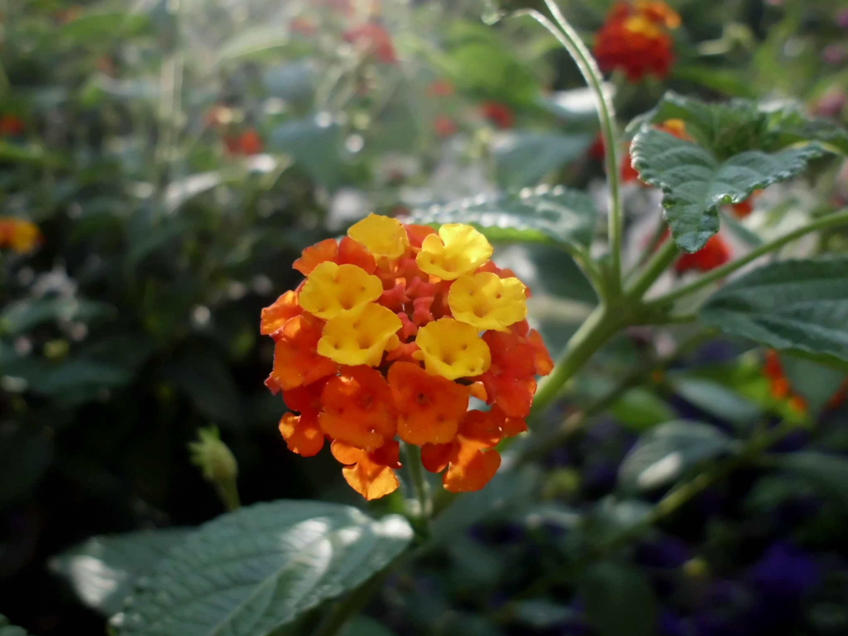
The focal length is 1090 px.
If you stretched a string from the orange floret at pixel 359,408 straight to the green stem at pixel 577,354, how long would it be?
1.5 inches
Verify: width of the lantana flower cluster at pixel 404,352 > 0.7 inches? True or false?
true
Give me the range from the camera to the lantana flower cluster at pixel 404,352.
4.2 inches
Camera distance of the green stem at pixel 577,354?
5.3 inches
